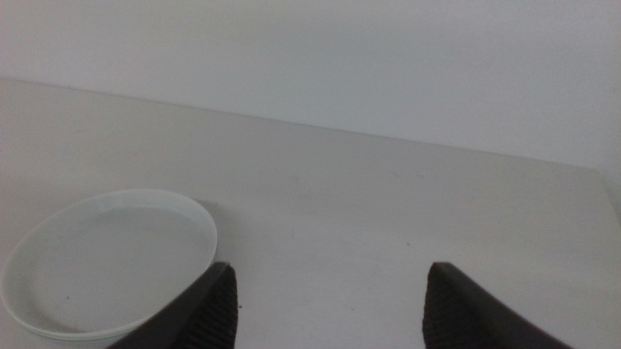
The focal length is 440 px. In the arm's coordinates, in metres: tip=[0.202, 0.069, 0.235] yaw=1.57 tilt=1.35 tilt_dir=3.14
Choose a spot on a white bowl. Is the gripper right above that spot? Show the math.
White bowl: pixel (114, 255)
Going straight down, the gripper lands: below the picture
Gap right in the picture ~ -0.200 m
Gap up in the picture ~ 0.241 m
Picture right, in the arm's axes = (cos(yaw), sin(yaw)) = (cos(1.57), sin(1.57)) = (0.001, 1.000)
Picture up, in the arm's axes = (-sin(yaw), cos(yaw)) = (-1.000, 0.001)
Move = gap right * picture right + gap up * picture up = -0.200 * (0.001, 1.000) + 0.241 * (-1.000, 0.001) = (-0.241, -0.200) m
Target = tip + move = (0.202, 0.069) + (-0.241, -0.200) = (-0.039, -0.131) m
Distance to move = sqrt((-0.241)**2 + (-0.200)**2) = 0.313 m
Lined up (within 0.02 m)? 0.313 >= 0.02, so no
